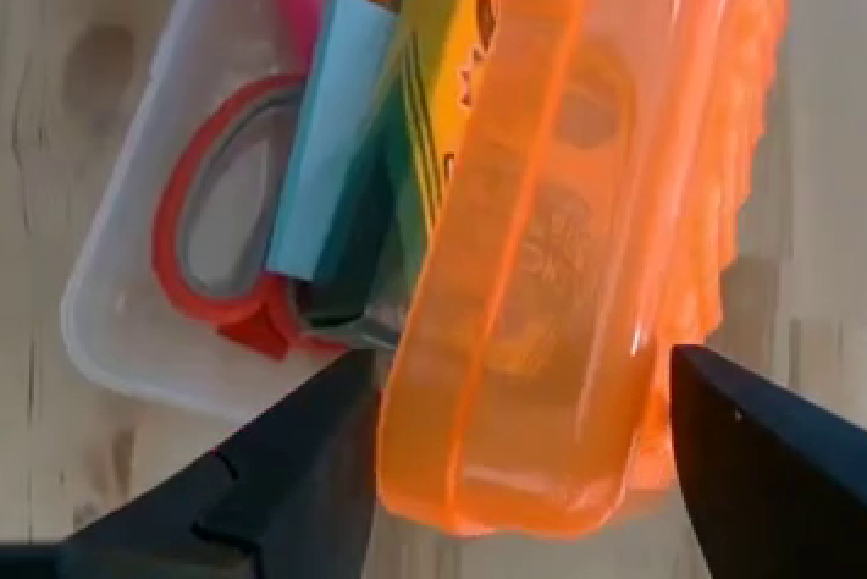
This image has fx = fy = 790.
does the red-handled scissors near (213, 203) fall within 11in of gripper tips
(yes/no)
yes
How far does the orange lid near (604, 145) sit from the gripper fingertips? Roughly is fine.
It's 3cm.
